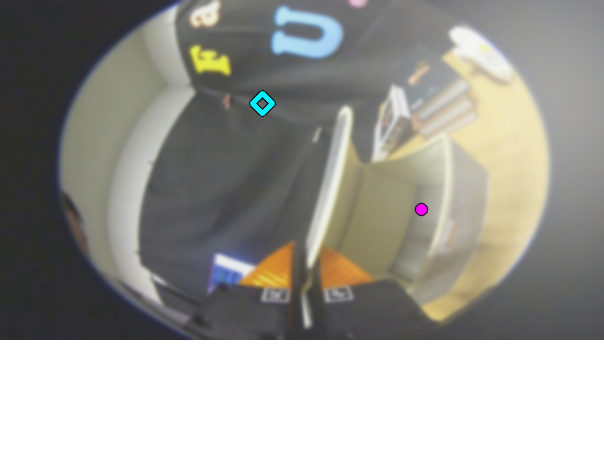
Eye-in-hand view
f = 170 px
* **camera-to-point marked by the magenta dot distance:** 11 inches.
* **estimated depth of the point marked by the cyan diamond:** 44 inches.
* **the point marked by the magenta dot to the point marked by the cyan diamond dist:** 47 inches.
